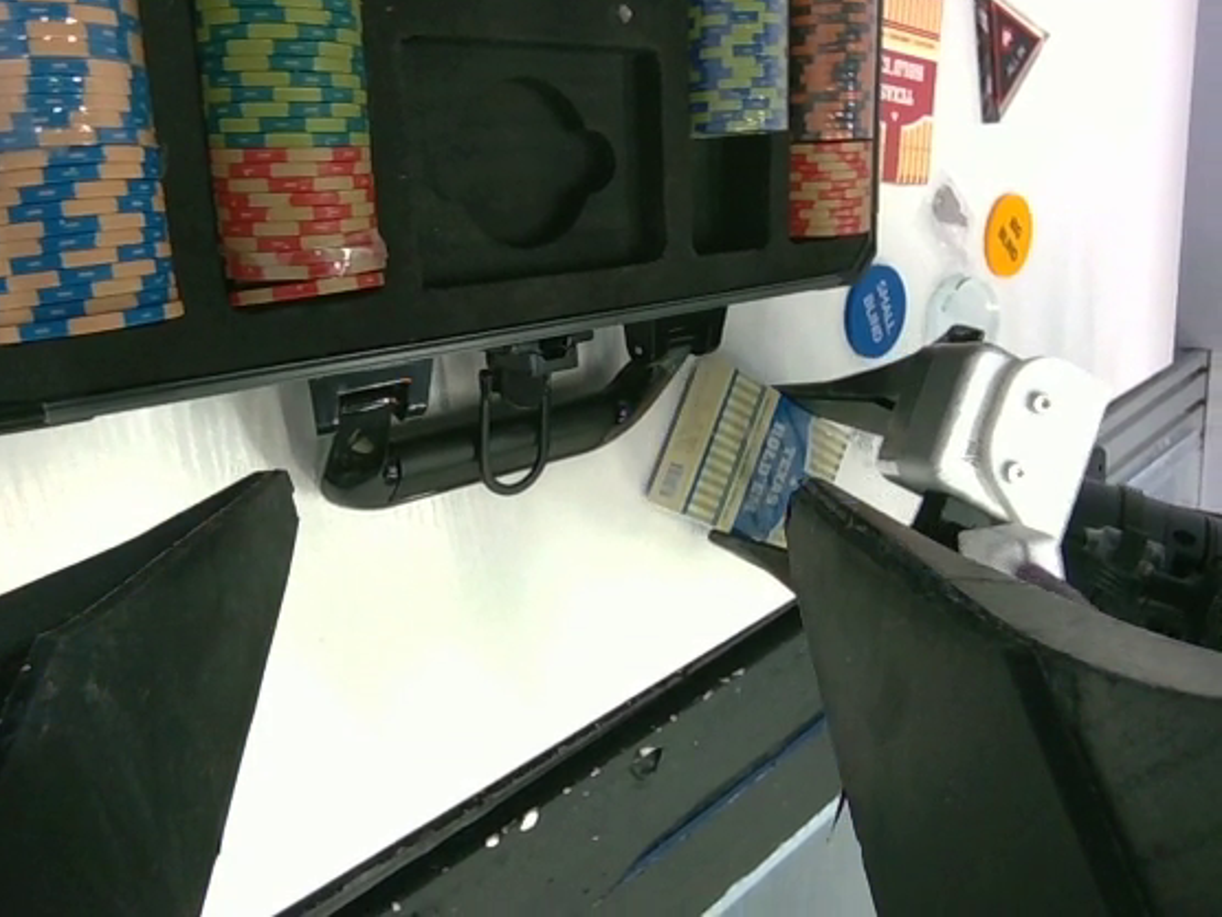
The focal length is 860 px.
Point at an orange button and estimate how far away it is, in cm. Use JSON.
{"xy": [1009, 236], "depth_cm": 51.0}
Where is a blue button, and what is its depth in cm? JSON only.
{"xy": [873, 313], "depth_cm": 44.0}
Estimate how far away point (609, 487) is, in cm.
35.6
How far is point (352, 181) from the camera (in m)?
0.204
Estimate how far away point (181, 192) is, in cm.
19.5
